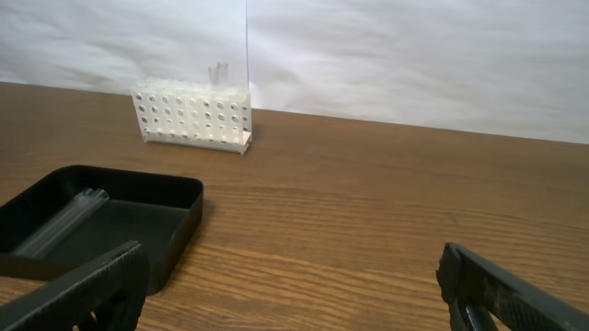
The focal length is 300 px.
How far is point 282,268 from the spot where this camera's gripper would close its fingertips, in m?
0.220

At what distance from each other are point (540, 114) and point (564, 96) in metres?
0.044

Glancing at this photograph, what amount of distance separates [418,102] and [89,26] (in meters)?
0.691

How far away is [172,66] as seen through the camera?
0.639 meters

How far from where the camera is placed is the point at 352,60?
573 mm

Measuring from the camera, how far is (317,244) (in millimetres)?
337

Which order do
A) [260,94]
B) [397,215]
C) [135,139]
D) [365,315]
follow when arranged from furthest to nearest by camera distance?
[260,94]
[135,139]
[397,215]
[365,315]

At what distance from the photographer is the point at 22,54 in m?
0.685

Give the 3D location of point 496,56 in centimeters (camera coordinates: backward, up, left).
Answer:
(-53.0, 19.9, -36.0)

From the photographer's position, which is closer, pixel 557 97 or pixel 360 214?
pixel 360 214

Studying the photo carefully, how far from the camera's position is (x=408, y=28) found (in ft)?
1.736

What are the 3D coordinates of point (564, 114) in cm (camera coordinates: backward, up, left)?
(-56.3, 10.2, -51.1)

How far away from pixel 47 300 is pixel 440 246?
360 mm

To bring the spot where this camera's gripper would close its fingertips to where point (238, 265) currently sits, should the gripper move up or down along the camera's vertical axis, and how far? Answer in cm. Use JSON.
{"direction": "down", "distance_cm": 6.9}

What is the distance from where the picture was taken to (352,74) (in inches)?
23.14

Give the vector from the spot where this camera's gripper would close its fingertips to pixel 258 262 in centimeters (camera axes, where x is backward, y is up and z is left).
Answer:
(-21.3, -6.7, 3.7)

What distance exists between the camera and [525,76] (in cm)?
53.9

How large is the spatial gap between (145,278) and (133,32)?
0.664 meters

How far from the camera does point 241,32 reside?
0.579 meters

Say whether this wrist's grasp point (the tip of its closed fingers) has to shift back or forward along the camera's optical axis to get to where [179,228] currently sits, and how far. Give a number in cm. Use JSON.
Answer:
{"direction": "forward", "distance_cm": 18.7}

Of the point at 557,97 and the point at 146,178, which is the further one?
the point at 557,97

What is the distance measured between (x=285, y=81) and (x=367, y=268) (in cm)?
42.5

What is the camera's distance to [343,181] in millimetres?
442

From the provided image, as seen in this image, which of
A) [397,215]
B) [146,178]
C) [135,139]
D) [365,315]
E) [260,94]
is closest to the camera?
[365,315]

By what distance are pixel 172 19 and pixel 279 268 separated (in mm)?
530

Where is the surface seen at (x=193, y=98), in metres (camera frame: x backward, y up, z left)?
(-0.460, 0.107, 0.152)

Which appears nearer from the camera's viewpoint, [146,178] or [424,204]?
[146,178]
